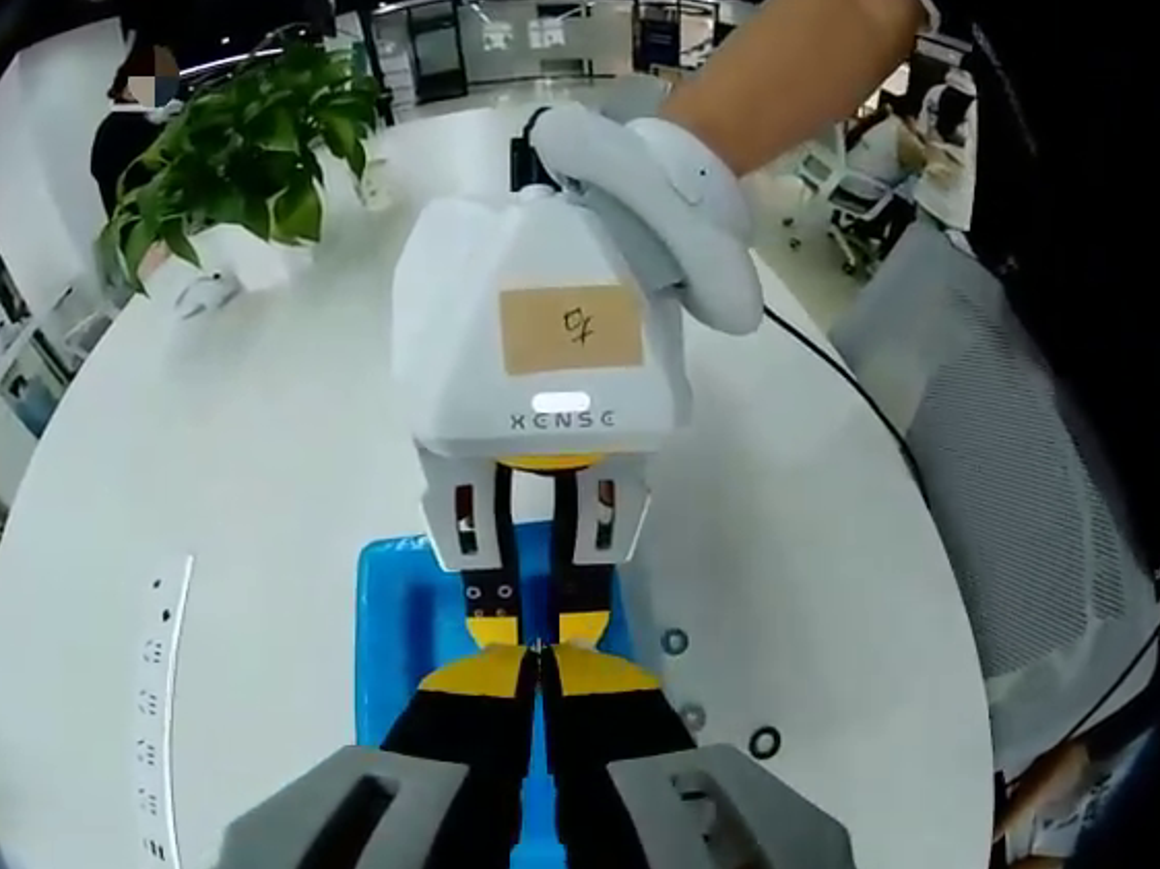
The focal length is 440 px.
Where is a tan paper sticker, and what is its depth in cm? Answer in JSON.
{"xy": [574, 325], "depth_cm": 7.5}
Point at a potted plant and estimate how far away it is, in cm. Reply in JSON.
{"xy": [230, 195], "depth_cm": 30.8}
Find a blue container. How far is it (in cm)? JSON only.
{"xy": [409, 601], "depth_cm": 22.8}
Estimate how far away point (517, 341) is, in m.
0.07
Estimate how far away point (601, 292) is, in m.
0.07
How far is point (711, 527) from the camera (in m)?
0.25
